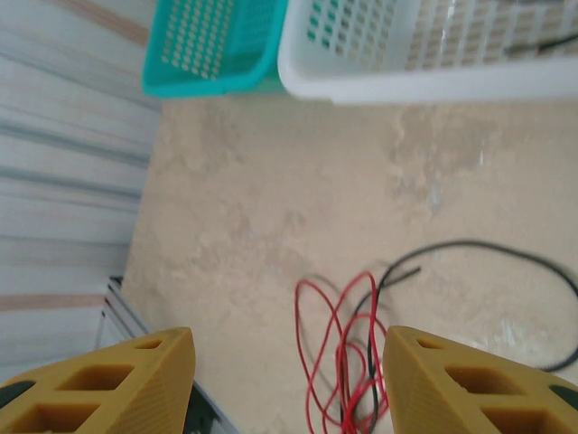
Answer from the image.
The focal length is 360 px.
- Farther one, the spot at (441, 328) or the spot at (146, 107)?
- The spot at (146, 107).
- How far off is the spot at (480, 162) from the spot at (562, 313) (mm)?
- 111mm.
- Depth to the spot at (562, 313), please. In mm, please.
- 215mm.
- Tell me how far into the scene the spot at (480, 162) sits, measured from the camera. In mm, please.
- 259mm.
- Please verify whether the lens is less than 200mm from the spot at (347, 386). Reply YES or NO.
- NO.
